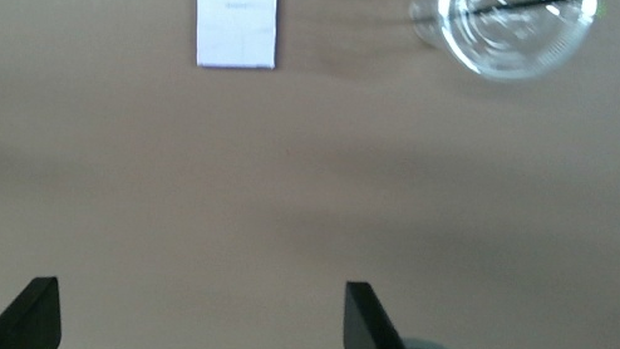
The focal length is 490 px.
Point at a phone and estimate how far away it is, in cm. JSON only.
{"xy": [237, 20], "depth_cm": 45.8}
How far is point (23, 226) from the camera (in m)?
0.524
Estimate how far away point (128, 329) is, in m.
0.537
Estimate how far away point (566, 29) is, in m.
0.315
